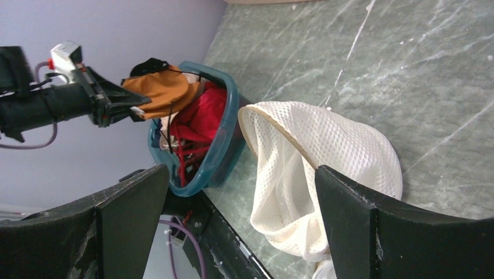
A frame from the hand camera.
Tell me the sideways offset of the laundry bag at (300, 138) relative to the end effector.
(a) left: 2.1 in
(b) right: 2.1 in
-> b
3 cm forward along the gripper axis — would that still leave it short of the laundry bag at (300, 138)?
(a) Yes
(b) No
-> a
